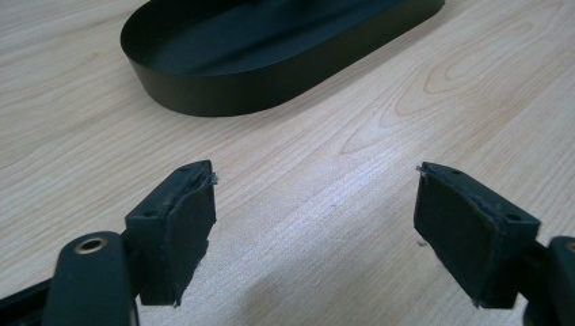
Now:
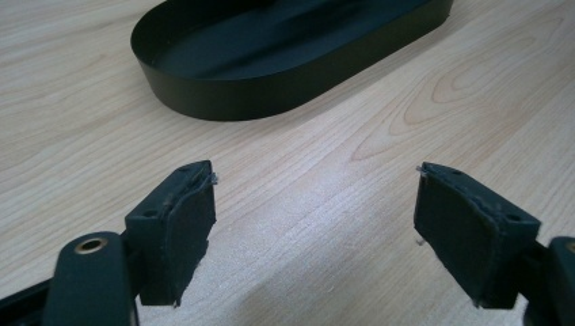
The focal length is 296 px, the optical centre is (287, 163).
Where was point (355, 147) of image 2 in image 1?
[346, 140]
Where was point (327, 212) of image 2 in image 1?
[315, 206]
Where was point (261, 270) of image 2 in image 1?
[248, 265]
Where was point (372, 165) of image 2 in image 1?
[362, 157]
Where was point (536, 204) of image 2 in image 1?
[528, 194]
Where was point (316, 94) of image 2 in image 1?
[307, 87]
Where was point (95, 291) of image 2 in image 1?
on the gripper
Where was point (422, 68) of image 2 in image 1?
[415, 58]
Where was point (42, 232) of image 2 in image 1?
[35, 231]
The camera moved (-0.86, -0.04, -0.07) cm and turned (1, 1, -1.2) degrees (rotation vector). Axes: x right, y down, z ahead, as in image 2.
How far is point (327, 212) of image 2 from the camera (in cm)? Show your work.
Match in image 1: (315, 206)
Lens distortion: small
With the camera's turn undone = (315, 206) rotated by (-1, -1, 1.2) degrees = (309, 212)
Shift in x = 309 - 327 = -18 px
Pixels from centre = 309 - 287 = 22 px
Depth = (focal length × move right - pixels from centre × move ahead) / shift = (296 × (-0.86) - 22 × (-0.07)) / (-18) = (-254.56 - (-1.54)) / (-18) = -253.02 / (-18) = 14.1 cm
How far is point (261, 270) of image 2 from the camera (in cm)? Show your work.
Match in image 1: (248, 265)
Lens distortion: small
With the camera's turn undone = (248, 265) rotated by (-1, -1, 1.2) degrees = (240, 270)
Shift in x = 240 - 261 = -21 px
Pixels from centre = 240 - 287 = -47 px
Depth = (focal length × move right - pixels from centre × move ahead) / shift = (296 × (-0.86) - (-47) × (-0.07)) / (-21) = (-254.56 - 3.29) / (-21) = -257.85 / (-21) = 12.3 cm
